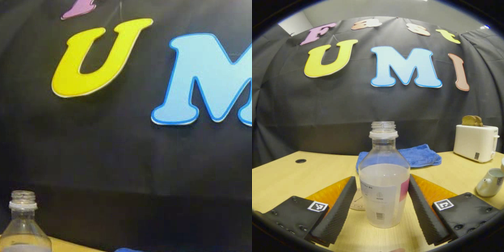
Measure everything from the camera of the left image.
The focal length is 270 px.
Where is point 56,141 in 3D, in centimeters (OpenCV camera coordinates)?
(-20.6, 3.4, 74.1)

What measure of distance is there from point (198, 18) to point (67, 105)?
454 mm

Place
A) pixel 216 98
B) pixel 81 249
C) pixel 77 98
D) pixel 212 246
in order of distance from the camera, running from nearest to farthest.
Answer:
1. pixel 212 246
2. pixel 216 98
3. pixel 81 249
4. pixel 77 98

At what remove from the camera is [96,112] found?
2.300 ft

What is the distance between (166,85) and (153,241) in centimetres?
42.3

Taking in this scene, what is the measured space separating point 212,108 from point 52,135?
46.2 centimetres

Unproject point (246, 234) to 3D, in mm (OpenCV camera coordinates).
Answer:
(240, 255, 442)

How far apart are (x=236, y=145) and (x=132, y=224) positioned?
12.57 inches

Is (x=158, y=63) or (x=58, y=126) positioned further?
(x=58, y=126)

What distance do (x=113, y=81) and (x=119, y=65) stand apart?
2.29 inches

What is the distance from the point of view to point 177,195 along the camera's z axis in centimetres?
53.5

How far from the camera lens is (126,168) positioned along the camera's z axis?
61.3 cm

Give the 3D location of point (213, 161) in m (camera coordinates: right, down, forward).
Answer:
(0.186, 0.086, 0.518)

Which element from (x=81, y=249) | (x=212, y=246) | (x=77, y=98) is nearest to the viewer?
(x=212, y=246)

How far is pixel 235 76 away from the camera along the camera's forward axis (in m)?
0.563

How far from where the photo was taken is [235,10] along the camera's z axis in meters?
0.658

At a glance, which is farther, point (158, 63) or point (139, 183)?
point (158, 63)

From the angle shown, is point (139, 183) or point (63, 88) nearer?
point (139, 183)

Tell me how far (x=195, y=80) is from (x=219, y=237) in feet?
1.366

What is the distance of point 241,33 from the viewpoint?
0.611m

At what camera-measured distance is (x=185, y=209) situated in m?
0.520

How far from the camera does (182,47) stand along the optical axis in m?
0.661

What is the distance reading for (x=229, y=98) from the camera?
0.547 metres
